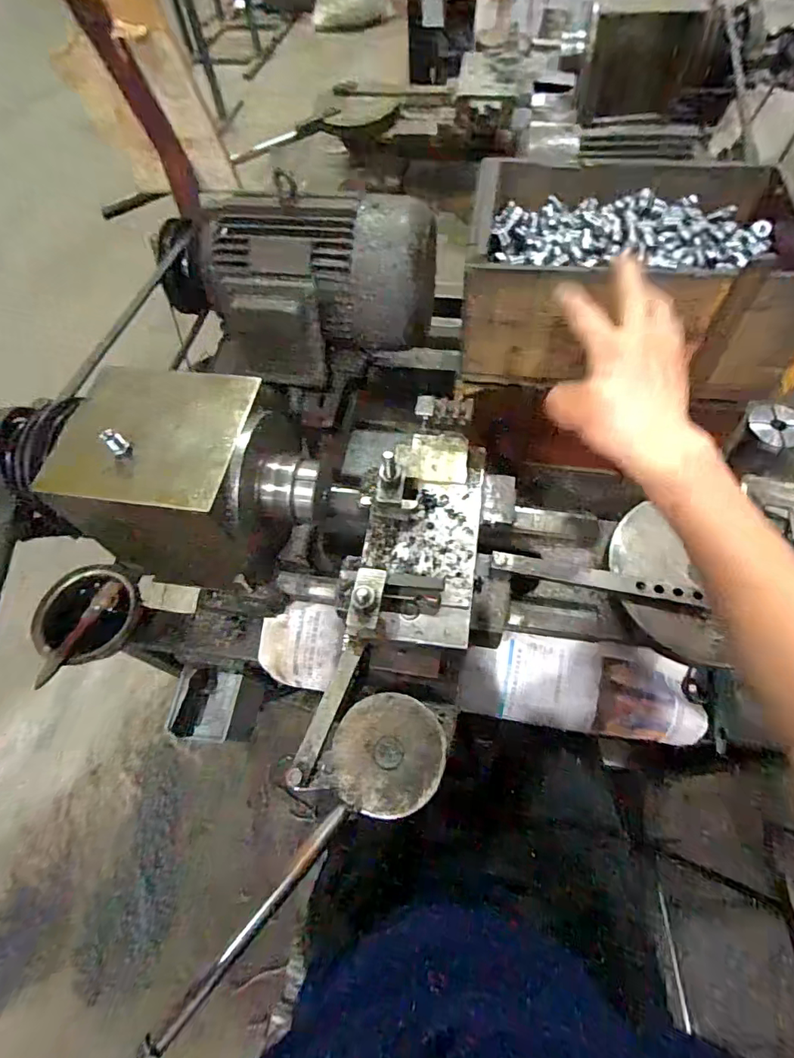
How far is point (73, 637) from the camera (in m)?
0.627
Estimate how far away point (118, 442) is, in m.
0.431
